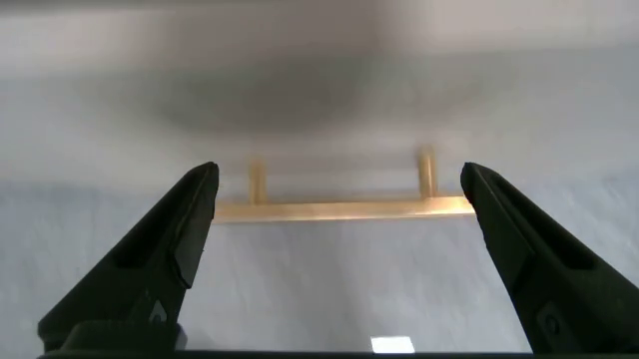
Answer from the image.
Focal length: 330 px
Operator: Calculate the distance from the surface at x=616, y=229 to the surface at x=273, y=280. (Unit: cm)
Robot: about 60.0 centimeters
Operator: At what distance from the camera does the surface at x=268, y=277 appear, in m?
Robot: about 0.401 meters
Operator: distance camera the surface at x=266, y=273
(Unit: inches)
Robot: about 15.8 inches
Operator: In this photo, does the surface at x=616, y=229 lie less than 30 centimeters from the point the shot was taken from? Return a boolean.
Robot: false
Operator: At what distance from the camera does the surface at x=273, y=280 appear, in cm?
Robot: about 39.9 centimeters
